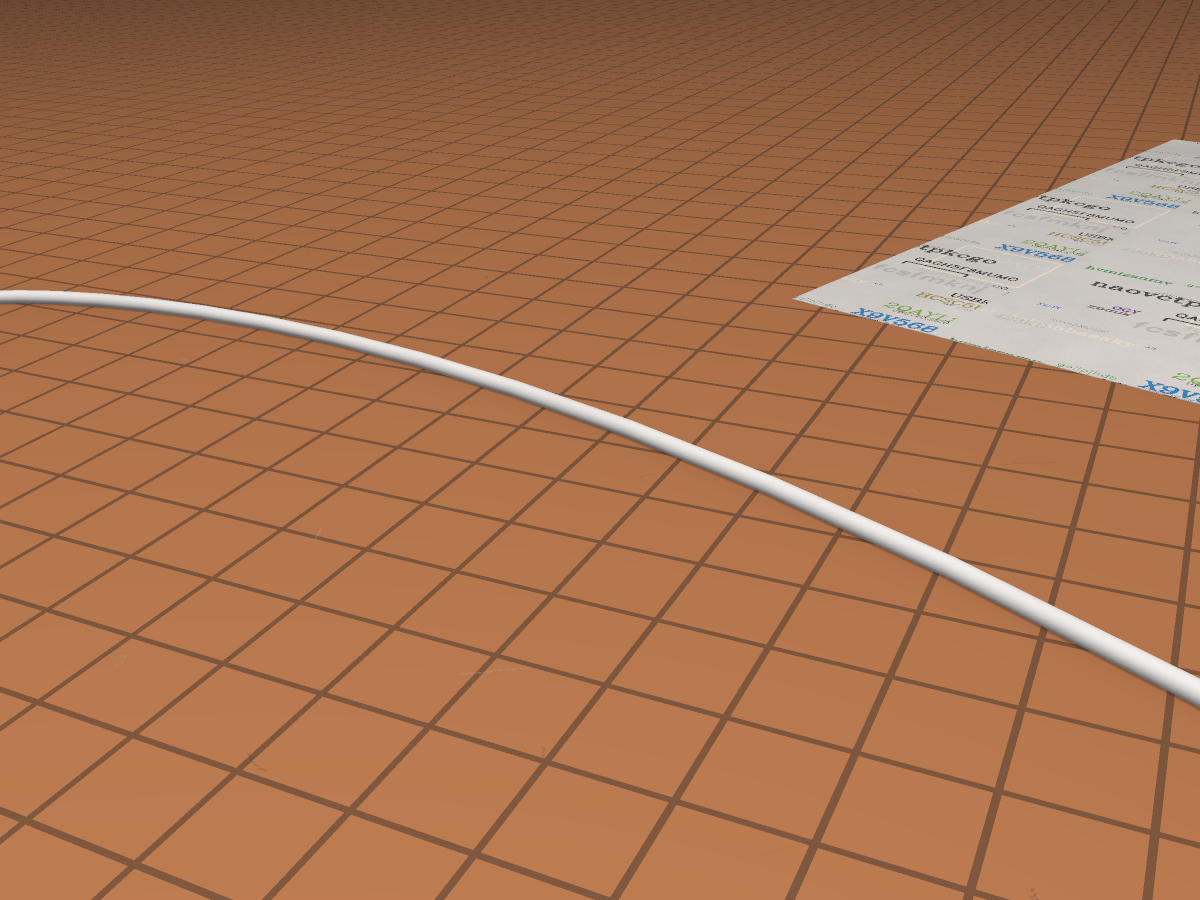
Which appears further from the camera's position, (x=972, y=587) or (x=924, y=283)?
(x=924, y=283)

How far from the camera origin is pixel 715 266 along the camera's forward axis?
0.42 meters

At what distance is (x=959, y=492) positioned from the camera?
27.3cm

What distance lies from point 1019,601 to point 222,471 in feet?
0.59

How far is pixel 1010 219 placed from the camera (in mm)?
466

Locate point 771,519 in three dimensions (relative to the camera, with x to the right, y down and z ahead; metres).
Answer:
(0.036, 0.015, 0.264)

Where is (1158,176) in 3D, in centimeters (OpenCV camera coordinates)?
(23.3, -11.4, 51.8)

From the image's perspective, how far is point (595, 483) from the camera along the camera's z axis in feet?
0.92

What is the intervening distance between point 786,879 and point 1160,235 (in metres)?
0.35

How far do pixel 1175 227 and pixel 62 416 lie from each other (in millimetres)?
378

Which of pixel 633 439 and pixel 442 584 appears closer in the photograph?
pixel 442 584

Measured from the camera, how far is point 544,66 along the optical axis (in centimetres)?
82.8

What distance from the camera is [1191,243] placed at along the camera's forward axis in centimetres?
43.2

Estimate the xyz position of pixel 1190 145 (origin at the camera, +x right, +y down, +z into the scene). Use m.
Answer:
(0.270, -0.139, 0.568)

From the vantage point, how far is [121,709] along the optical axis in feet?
0.69

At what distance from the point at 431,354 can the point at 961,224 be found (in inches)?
8.61

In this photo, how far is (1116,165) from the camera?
1.762ft

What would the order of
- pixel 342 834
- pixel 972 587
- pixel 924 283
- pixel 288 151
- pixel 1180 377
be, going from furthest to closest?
pixel 288 151
pixel 924 283
pixel 1180 377
pixel 972 587
pixel 342 834

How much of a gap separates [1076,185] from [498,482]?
1.097 feet

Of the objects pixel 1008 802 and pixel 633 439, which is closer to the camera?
pixel 1008 802

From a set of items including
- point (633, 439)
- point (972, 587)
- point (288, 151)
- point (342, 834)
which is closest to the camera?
point (342, 834)

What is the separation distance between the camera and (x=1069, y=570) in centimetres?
24.3

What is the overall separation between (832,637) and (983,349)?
15.4cm
